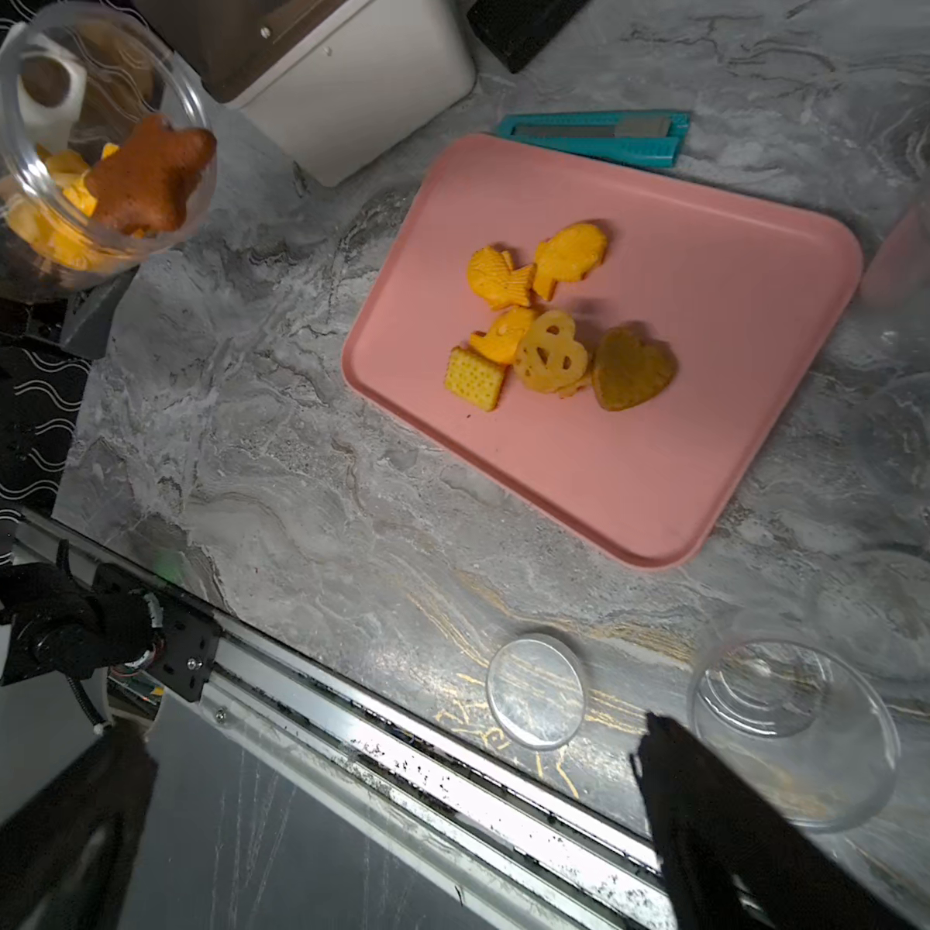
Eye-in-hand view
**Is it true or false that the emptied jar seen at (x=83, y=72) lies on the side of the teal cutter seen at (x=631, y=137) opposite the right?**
true

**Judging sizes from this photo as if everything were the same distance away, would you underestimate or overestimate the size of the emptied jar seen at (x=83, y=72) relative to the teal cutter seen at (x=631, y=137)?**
overestimate

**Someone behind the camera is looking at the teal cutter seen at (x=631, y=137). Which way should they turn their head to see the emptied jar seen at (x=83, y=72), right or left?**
left

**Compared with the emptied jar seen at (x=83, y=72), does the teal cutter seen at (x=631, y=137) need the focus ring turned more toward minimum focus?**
no

